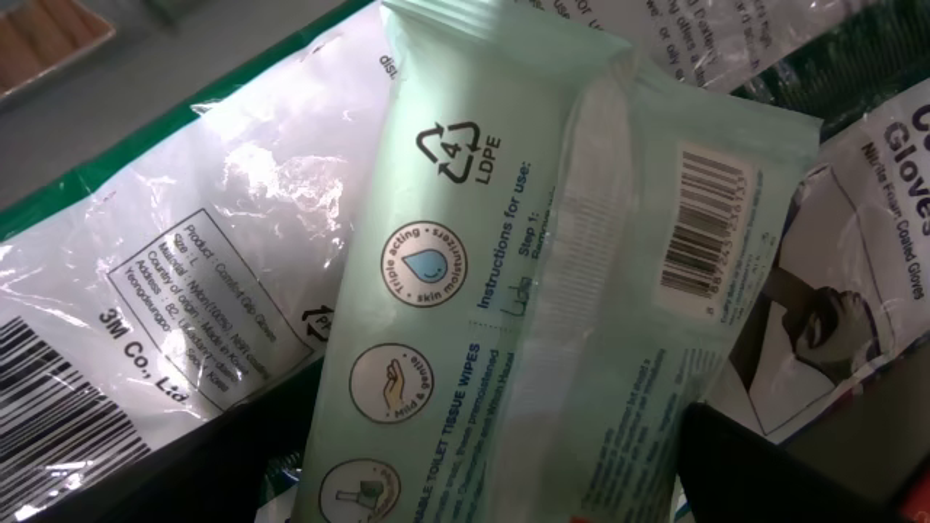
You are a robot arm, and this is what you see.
Question: Hauling the pale green packet at (499, 64) over to the barcode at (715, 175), which side of the pale green packet at (499, 64) is the trailing side, left or right? Answer in JSON.
Answer: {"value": "left"}

Question: To make the barcode bump the pale green packet at (499, 64) by a sideways shove, should the shove go leftward or rightward, as the camera sees it? Answer in JSON.
Answer: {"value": "leftward"}

Question: In a Cartesian frame with y pointing up over the image, would subtracting the y of the pale green packet at (499, 64) from the y of the barcode give a positive or negative number? Answer in JSON.
Answer: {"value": "negative"}

